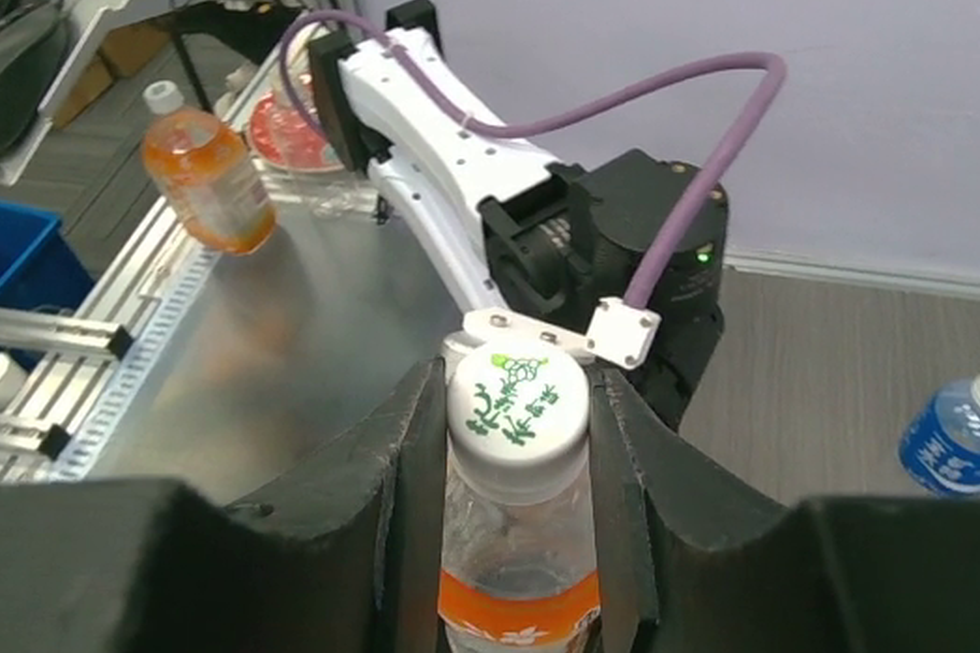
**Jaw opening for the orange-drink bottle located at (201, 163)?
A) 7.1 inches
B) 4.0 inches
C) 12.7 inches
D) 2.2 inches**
B

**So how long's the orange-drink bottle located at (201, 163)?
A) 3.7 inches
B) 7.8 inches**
B

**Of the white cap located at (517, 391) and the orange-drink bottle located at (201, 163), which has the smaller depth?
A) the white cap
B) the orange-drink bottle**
A

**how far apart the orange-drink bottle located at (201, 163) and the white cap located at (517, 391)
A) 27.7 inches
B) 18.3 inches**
A

